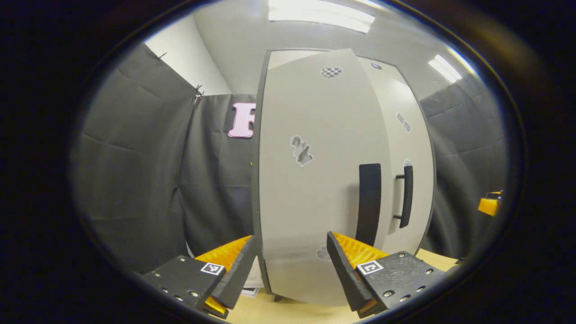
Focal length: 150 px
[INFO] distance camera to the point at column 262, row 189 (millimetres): 305
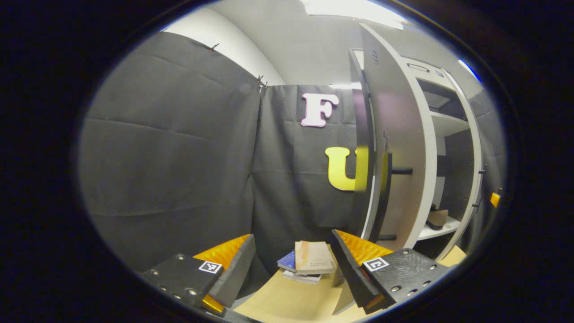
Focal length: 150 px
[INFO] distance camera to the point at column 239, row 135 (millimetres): 864
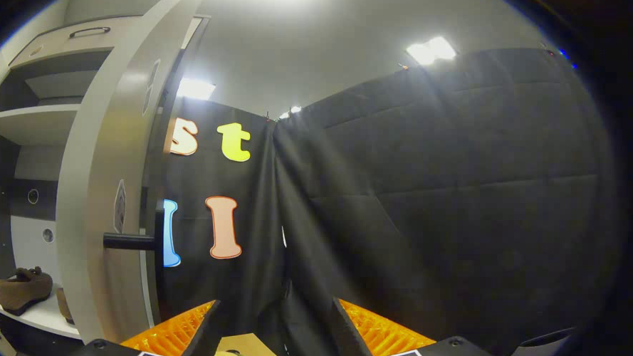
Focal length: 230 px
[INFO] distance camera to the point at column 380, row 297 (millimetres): 664
